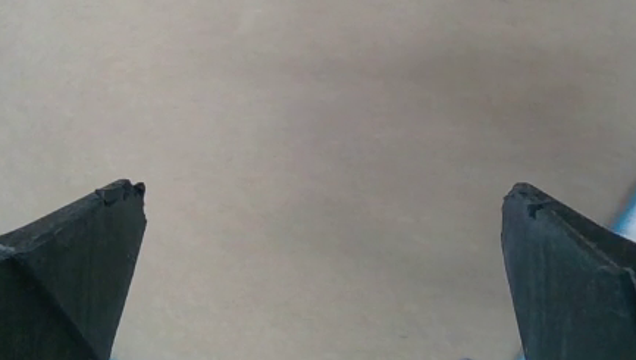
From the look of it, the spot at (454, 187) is 0.221 m from the camera.
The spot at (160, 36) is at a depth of 0.241 m.
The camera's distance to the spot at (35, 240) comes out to 0.105 m.
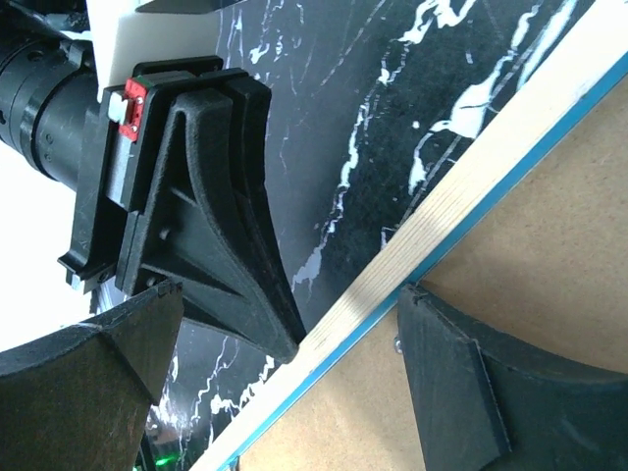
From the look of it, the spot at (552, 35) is 0.123 m from the camera.
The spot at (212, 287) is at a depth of 0.182 m.
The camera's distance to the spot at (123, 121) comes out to 0.136 m.
